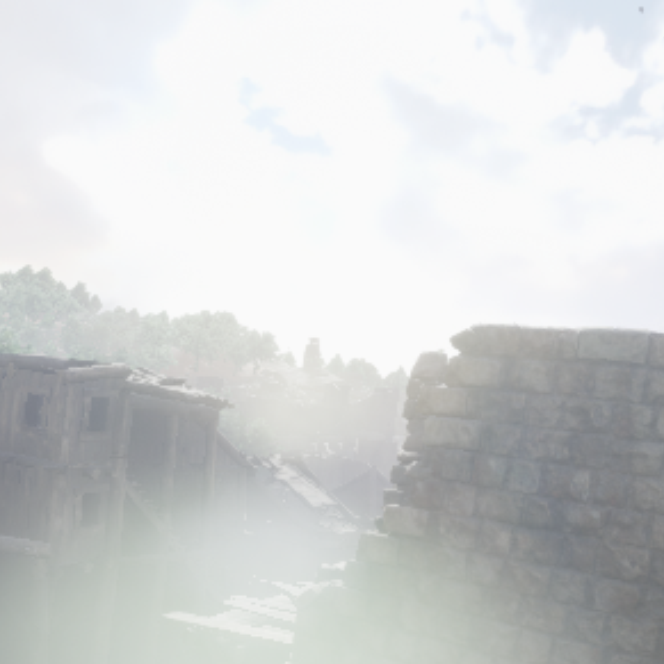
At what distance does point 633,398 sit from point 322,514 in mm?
27296

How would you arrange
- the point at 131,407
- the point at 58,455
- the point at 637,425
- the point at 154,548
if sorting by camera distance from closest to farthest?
the point at 637,425
the point at 58,455
the point at 131,407
the point at 154,548

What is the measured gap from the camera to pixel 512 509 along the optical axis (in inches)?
357

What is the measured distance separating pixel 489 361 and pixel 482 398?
47 centimetres

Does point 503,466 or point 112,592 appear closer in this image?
point 503,466

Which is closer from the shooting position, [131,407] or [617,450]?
[617,450]

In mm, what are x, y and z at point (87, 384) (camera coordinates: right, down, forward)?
(-7060, 1594, 20827)

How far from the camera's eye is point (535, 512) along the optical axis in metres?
8.94

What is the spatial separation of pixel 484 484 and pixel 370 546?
174 centimetres

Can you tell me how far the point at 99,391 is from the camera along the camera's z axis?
69.2 ft

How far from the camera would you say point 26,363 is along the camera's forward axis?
2098cm

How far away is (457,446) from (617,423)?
1895mm

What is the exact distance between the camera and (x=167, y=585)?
2643 cm

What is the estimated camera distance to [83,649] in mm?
22688

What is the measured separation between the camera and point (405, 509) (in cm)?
954

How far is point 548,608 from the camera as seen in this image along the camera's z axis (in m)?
8.65

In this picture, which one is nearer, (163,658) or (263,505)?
(163,658)

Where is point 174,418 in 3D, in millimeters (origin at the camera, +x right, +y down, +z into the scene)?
(-5213, 2953, 23793)

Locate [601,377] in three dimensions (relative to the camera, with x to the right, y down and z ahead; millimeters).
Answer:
(3203, 613, 8972)

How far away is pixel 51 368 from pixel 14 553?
213 inches

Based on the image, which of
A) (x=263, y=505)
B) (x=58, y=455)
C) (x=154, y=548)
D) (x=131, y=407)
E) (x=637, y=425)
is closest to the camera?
(x=637, y=425)

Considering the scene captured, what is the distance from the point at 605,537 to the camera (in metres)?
8.58

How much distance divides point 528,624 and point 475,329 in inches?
149
